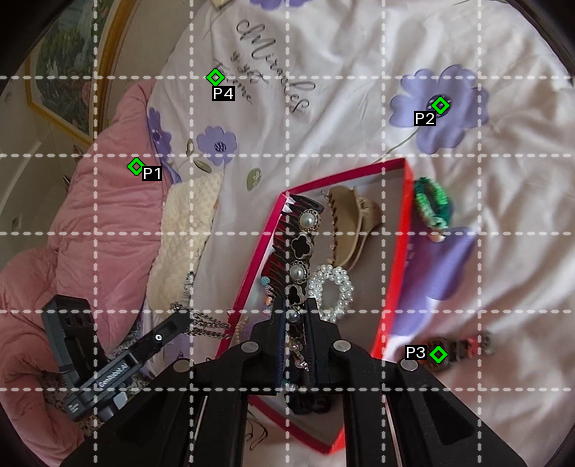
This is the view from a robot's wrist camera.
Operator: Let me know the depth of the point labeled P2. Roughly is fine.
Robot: 20 cm
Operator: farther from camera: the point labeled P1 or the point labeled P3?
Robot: the point labeled P1
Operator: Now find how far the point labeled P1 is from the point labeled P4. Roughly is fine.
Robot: 42 cm
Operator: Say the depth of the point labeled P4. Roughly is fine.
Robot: 38 cm
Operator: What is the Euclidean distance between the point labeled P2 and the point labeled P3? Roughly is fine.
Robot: 30 cm
